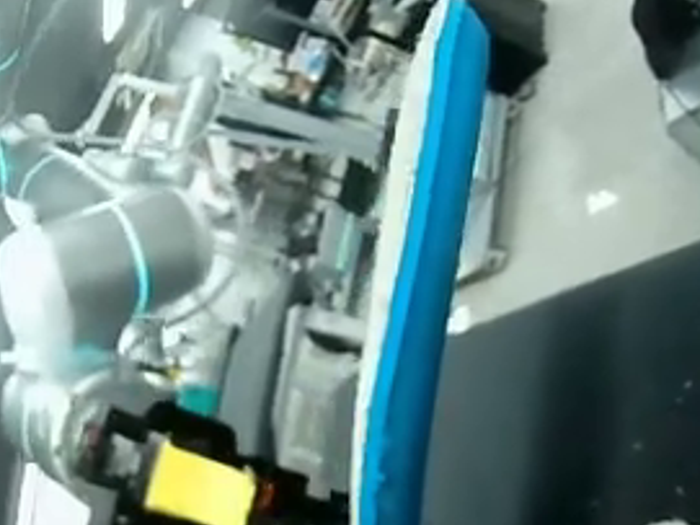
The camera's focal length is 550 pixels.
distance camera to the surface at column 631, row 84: 1.45 m
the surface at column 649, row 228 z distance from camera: 1.21 m
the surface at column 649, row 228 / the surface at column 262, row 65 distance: 1.94 m
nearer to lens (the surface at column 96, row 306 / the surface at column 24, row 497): the surface at column 96, row 306
